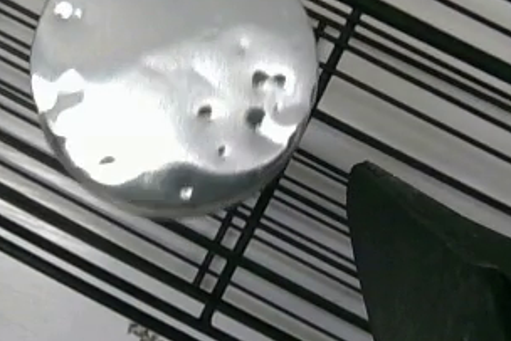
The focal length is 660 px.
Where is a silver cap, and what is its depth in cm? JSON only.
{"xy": [173, 71], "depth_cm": 12.8}
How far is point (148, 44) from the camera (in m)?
0.129
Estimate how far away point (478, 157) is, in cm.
42.0
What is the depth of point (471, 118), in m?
0.425
